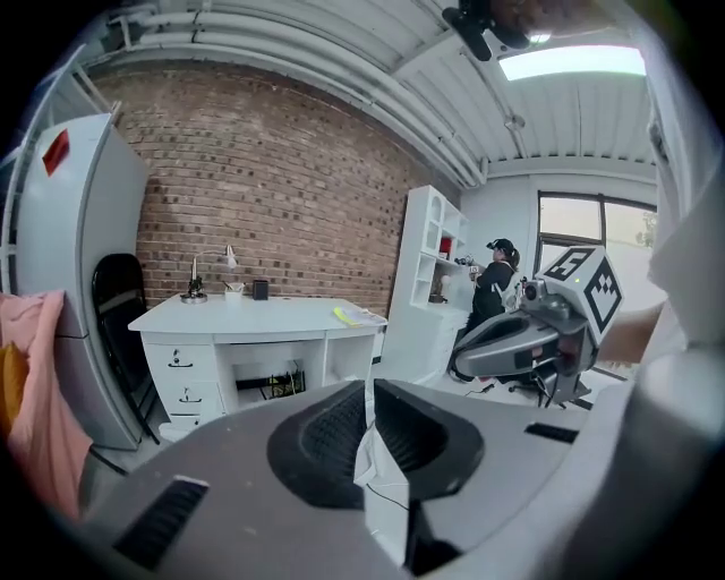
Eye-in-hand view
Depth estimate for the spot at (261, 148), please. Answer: Approximately 850 millimeters
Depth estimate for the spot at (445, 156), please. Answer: Approximately 1588 millimeters
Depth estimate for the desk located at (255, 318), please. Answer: Approximately 702 millimeters
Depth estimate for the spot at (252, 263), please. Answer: Approximately 1015 millimeters
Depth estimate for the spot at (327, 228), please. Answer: Approximately 1273 millimeters
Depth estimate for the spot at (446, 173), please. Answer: Approximately 2014 millimeters
